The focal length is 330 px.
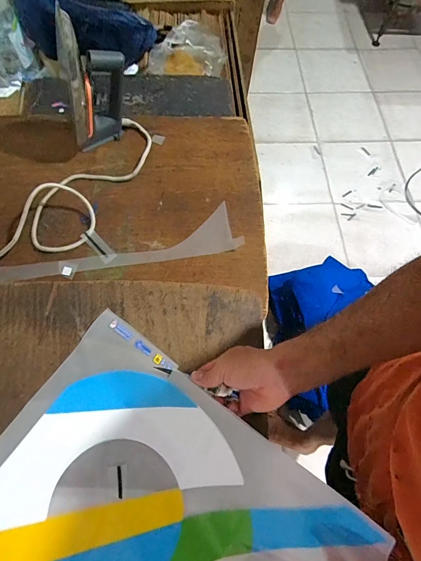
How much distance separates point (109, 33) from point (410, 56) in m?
2.121

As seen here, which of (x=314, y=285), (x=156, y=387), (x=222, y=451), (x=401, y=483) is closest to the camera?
(x=401, y=483)

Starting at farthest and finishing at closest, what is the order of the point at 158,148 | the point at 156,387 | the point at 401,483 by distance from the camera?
the point at 158,148 > the point at 156,387 > the point at 401,483

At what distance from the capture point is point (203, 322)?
1.721 ft

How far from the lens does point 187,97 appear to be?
0.723m

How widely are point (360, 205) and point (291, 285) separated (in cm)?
69.2

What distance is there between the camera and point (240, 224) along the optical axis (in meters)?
0.597

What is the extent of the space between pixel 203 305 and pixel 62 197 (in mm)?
333

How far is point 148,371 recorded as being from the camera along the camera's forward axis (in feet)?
1.529

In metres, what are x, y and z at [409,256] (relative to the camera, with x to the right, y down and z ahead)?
(0.902, -0.108, 1.488)

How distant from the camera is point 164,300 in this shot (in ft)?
1.766

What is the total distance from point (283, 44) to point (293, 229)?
142.1 centimetres

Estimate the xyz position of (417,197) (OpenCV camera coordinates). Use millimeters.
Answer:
(1033, -417, 1642)

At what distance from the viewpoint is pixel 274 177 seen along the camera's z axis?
5.595 ft

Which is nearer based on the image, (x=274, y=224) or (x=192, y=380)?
(x=192, y=380)

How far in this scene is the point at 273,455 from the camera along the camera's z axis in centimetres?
38.4

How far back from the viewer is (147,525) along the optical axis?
1.364 ft

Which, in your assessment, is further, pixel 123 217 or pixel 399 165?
pixel 399 165

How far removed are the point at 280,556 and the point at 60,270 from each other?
0.505 m

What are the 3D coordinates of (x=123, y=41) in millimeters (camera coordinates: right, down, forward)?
(-184, -504, 693)

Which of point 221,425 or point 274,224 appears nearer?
point 221,425

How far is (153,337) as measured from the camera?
513 mm

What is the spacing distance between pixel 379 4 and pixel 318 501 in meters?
2.785
